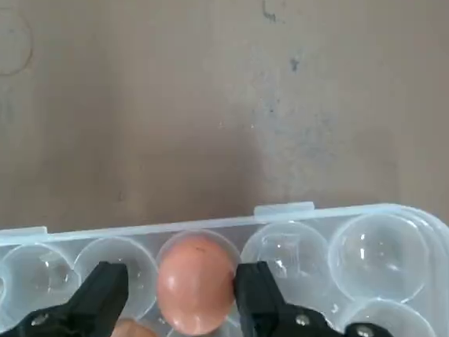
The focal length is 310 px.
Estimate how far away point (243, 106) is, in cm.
18.7
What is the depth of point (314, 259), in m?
0.168
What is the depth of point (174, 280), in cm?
14.8
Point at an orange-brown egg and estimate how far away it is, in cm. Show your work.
Location: (196, 281)
Opposite edges: (197, 231), (197, 336)
Size in the image = 336 - 231 = 105 px
Physical size ≈ 5.0 cm
Distance from the camera = focal length · physical size / size in the image = 310 · 5.0 / 105 = 14.8 cm
